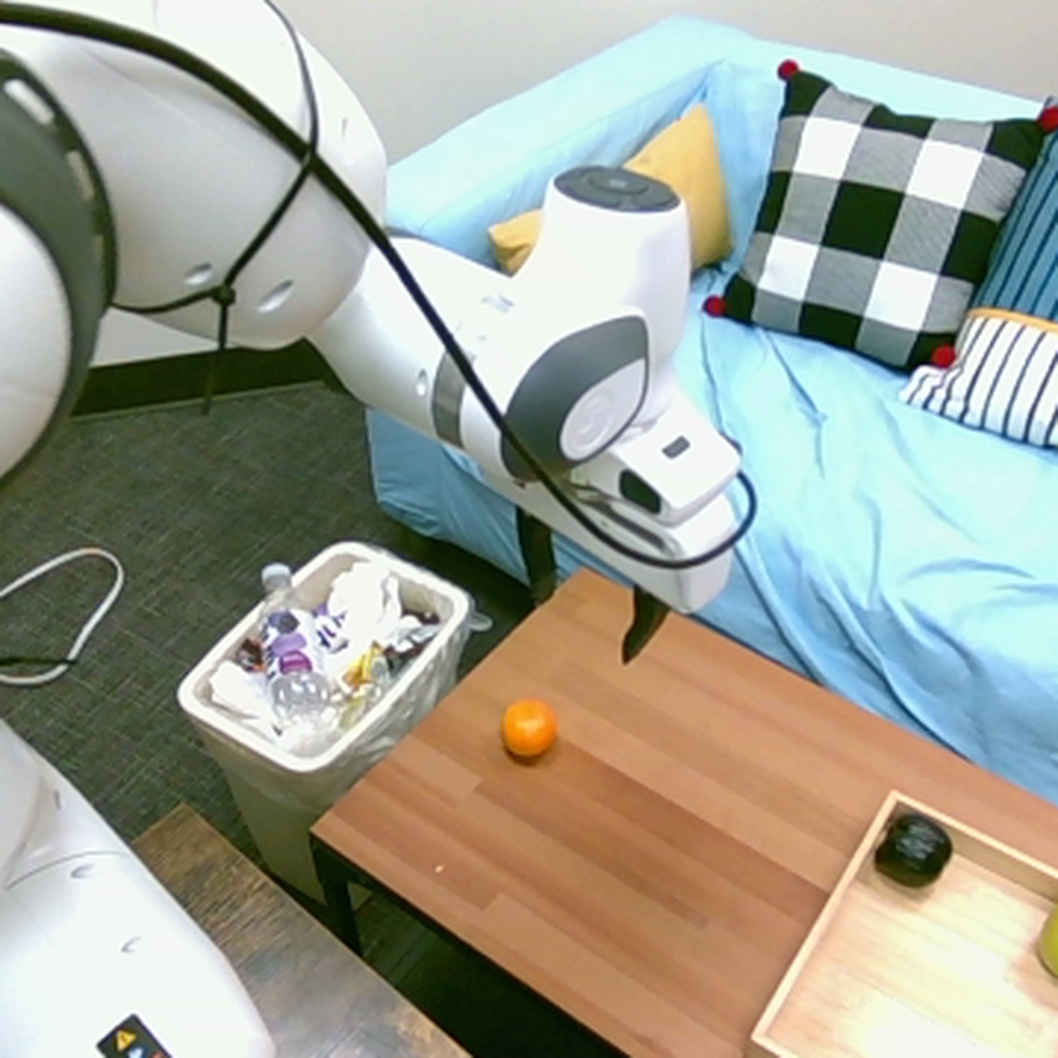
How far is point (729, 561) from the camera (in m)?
0.75
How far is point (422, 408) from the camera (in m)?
0.63
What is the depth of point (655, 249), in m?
0.62
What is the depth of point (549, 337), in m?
0.59
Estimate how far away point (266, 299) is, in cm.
40.6
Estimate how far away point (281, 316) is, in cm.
41.9
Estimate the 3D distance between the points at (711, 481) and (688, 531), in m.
0.03
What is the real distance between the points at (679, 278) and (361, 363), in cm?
18.1
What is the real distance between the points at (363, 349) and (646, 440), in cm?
18.0
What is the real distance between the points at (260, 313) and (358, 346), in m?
0.23
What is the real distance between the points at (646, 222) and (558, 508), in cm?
23.8
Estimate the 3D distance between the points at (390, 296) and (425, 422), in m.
0.07
